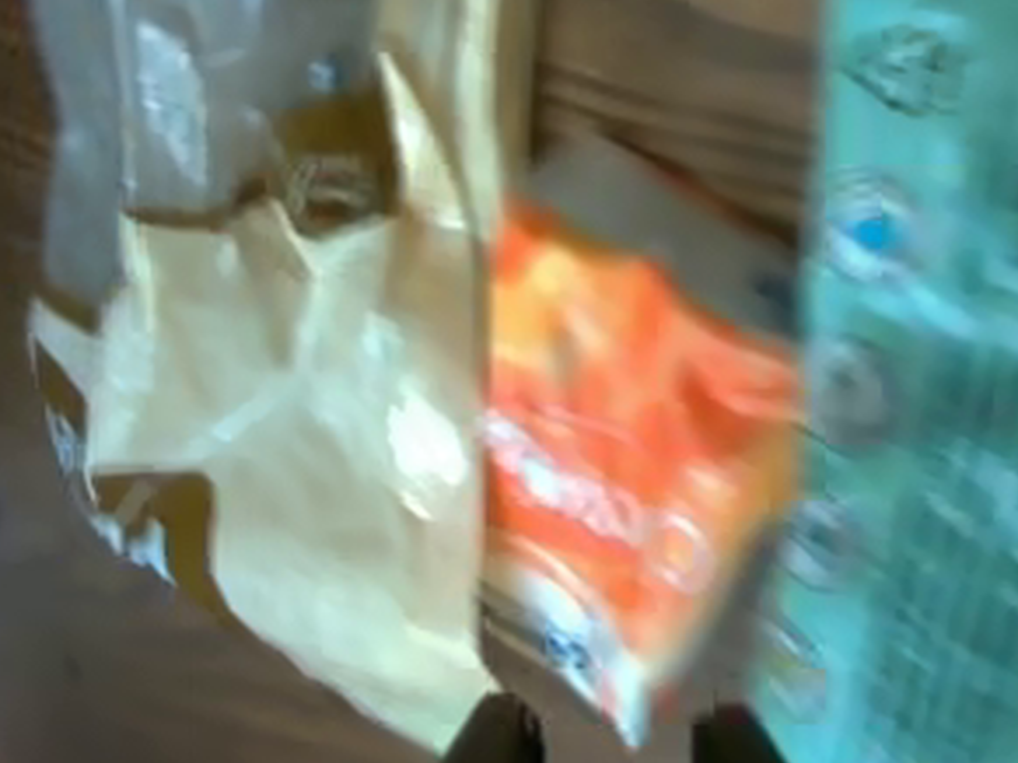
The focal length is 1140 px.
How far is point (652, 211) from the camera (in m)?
0.151
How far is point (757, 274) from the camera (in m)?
0.145
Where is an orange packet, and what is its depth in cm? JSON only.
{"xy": [638, 432], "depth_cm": 14.6}
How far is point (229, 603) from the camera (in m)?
0.171
